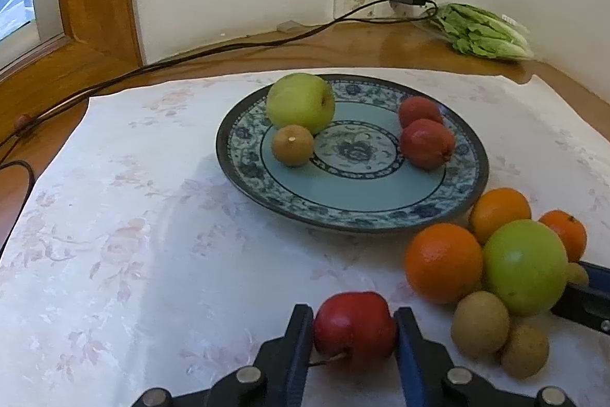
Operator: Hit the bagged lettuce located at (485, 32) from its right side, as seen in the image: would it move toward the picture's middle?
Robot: Yes.
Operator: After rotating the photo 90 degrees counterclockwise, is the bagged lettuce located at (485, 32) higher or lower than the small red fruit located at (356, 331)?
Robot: Higher.
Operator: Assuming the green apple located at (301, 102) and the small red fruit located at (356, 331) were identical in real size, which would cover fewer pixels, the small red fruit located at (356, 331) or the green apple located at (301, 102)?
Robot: The green apple.
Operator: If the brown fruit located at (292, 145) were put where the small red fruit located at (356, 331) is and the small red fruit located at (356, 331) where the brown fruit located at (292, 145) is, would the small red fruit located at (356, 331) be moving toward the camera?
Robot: No.
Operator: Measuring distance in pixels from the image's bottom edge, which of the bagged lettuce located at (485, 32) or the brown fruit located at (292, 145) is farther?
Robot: The bagged lettuce.
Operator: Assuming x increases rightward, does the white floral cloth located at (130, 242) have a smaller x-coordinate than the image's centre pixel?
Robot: Yes.
